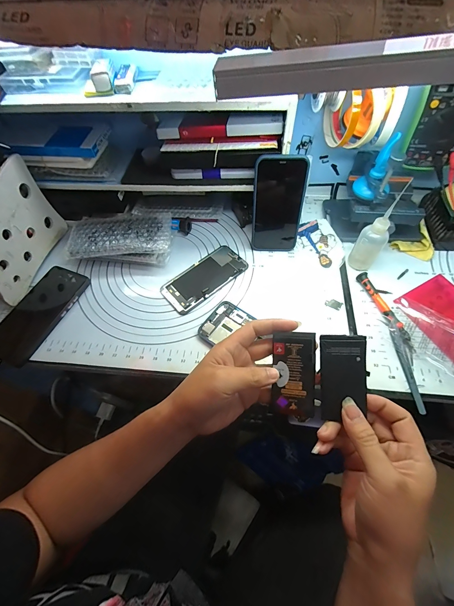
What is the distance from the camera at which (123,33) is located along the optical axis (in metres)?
0.245

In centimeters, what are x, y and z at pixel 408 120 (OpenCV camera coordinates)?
(26.2, -26.2, 38.2)

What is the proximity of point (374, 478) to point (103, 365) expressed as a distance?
33.6cm

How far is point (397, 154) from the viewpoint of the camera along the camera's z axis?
16.34 inches

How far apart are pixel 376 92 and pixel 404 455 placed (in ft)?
1.343

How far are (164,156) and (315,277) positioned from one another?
30.0 centimetres

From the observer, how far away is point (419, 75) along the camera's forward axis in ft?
0.623

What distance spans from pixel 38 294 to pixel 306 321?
447 mm

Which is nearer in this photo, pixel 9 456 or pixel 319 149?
pixel 319 149

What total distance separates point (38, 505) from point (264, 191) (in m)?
0.617

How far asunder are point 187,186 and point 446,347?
438 mm

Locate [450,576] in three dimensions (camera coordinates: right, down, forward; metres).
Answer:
(0.643, 0.785, 0.764)

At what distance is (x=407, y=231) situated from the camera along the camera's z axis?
18.10 inches

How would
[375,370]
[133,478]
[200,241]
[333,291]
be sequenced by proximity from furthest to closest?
[200,241], [333,291], [375,370], [133,478]

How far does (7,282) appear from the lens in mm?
399

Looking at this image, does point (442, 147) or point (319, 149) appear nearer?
point (442, 147)

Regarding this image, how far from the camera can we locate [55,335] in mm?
396

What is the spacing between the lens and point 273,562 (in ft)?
1.532

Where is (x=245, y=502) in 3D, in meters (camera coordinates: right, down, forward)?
(0.040, 0.421, 0.560)

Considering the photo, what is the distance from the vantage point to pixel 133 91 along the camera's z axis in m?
0.342

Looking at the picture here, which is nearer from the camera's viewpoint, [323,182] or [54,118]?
[54,118]

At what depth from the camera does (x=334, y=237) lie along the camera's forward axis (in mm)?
454

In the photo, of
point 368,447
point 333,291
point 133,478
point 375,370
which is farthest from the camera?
point 333,291
